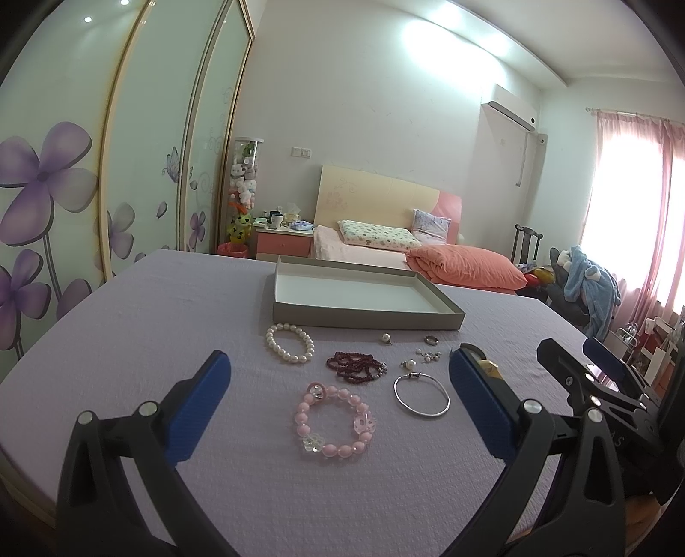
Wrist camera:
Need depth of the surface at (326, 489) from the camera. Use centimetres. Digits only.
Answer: 15.9
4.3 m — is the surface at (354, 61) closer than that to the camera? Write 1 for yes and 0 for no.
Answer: 1
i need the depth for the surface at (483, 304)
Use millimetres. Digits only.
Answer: 585
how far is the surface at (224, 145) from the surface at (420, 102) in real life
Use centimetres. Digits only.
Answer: 188.5
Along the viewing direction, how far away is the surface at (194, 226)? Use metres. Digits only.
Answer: 1.614
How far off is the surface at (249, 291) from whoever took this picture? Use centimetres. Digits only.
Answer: 43.9
